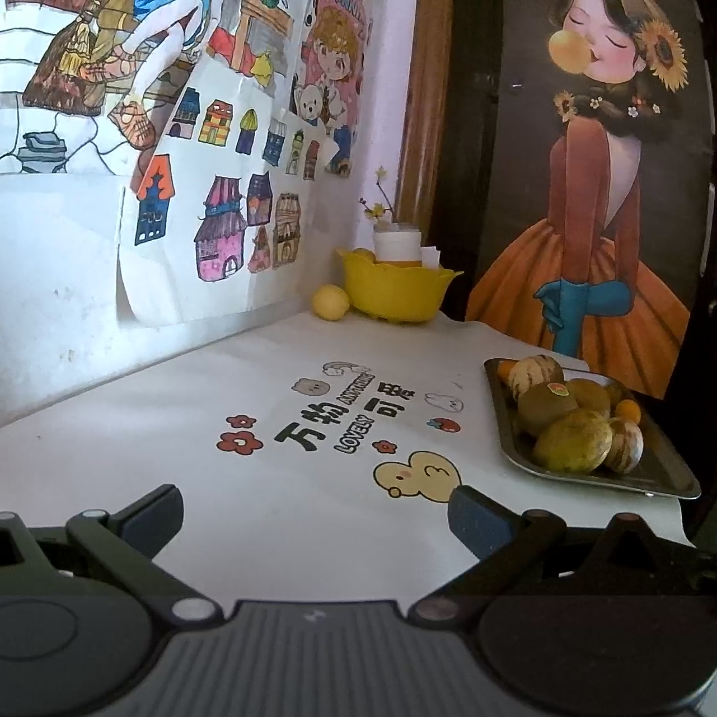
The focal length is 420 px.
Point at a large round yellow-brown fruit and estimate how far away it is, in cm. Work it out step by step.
Pixel: (328, 301)
Opposite edges: (316, 292), (345, 313)
Apparent size = sqrt((345 - 316)**2 + (313 - 292)**2) = 36 px
Physical size ~ 5.5 cm
Depth = focal length * physical size / apparent size = 420 * 5.5 / 36 = 64.2 cm
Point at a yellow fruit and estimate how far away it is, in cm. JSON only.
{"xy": [627, 407], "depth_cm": 35.5}
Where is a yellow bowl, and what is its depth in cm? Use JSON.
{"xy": [388, 291], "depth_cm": 63.1}
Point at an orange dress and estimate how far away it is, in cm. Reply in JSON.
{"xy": [636, 347], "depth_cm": 80.4}
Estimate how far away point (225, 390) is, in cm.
35.6
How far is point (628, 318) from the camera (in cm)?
79.5
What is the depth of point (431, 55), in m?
0.61
